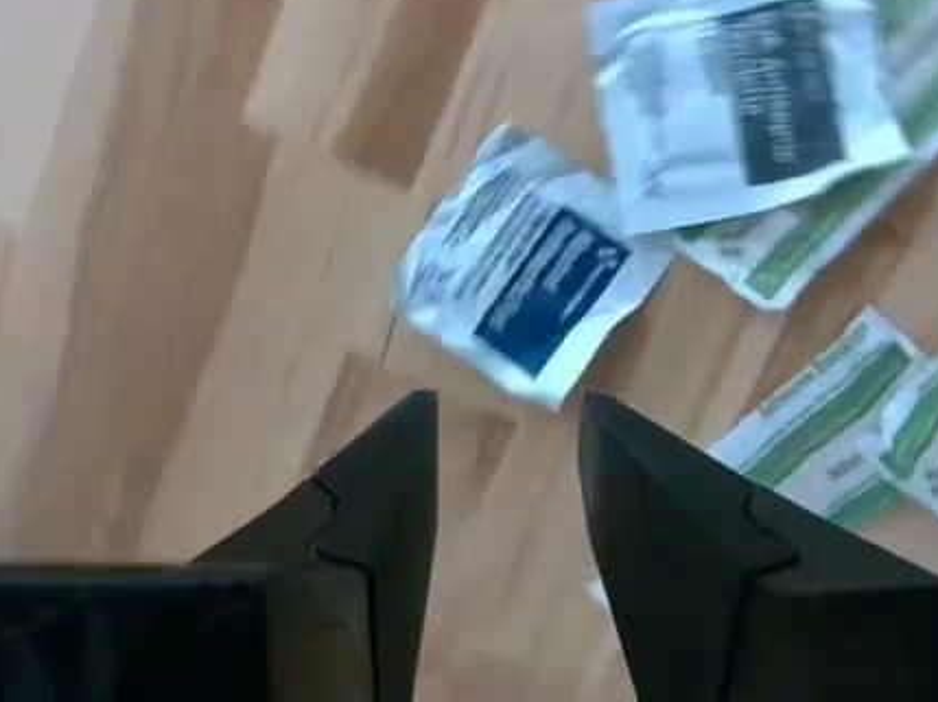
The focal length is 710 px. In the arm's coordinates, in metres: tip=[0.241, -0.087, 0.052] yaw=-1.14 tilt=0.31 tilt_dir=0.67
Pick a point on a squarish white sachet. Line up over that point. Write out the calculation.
Squarish white sachet: pixel (534, 278)
Spot straight below the gripper: (509, 386)
Offset right in the image ≈ 0.006 m
Offset up in the image ≈ 0.025 m
Image right, in the arm's axes = (cos(yaw), sin(yaw)) = (cos(-1.14), sin(-1.14)) = (0.418, -0.909)
Image up, in the arm's axes = (-sin(yaw), cos(yaw)) = (0.909, 0.418)
Move = offset right * image right + offset up * image up = 0.006 * (0.418, -0.909) + 0.025 * (0.909, 0.418) = (0.025, 0.005) m
Goal = tip + move = (0.241, -0.087) + (0.025, 0.005) = (0.266, -0.082) m
Distance to move = sqrt(0.025^2 + 0.005^2) = 0.025 m
Lined up before moving (within 0.02 m)? 0.025 >= 0.02, so no
